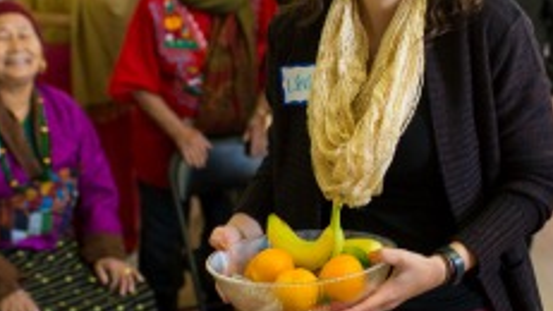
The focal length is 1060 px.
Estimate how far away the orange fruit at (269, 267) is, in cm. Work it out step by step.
Edges: (245, 267), (294, 267)
Actual span: about 6.8 cm
Apparent span = 294 - 245 = 49 px
Distance = focal length * actual span / apparent span = 1060 * 6.8 / 49 = 147.1 cm
